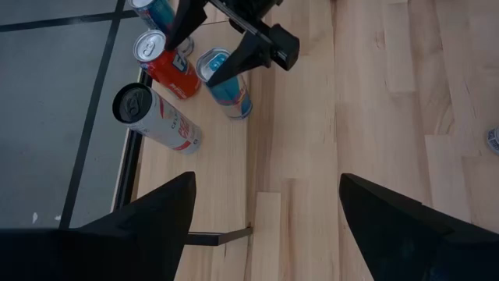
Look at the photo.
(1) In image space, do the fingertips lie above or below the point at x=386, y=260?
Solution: above
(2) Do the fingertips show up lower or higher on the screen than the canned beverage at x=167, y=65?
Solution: lower
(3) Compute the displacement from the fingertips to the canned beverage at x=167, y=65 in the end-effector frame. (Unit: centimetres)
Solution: left 13.9; up 3.5; forward 30.3
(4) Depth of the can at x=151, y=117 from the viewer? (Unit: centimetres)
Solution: 30.9
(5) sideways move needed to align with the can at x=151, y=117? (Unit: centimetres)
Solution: left 13.3
